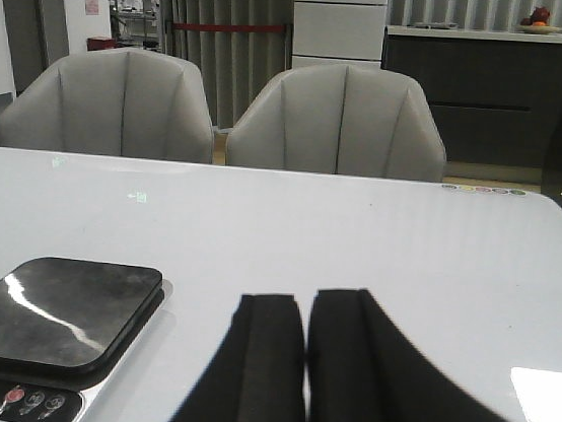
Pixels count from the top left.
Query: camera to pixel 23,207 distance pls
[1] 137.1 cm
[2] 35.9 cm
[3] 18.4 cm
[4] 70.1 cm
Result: [4]
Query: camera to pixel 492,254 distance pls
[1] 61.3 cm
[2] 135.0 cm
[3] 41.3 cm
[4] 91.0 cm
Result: [1]
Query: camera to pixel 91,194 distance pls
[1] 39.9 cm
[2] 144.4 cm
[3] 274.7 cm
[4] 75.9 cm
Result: [4]
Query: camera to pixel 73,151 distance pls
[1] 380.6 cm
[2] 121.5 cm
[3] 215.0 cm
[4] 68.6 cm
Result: [2]
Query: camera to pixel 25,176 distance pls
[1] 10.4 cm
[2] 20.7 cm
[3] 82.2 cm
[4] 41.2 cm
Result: [3]
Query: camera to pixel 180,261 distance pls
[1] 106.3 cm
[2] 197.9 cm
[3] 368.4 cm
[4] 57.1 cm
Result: [4]
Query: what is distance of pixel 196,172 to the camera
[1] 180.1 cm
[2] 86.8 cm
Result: [2]
